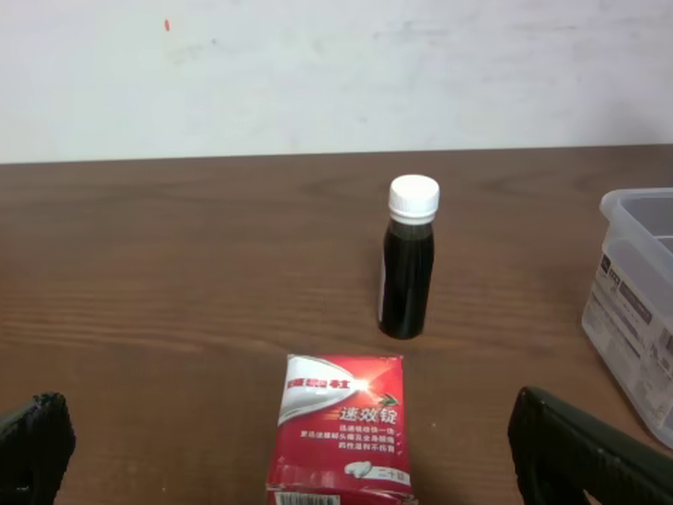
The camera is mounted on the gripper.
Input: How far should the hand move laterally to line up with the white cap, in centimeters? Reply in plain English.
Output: To line the gripper up with the white cap, it needs to move 8.1cm right.
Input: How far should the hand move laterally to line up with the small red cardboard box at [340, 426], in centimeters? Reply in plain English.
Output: To line the gripper up with the small red cardboard box, it needs to move 2.9cm right.
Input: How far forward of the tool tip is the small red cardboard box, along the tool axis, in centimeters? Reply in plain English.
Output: The approach depth from the fingertips to the small red cardboard box is about 8.2cm.
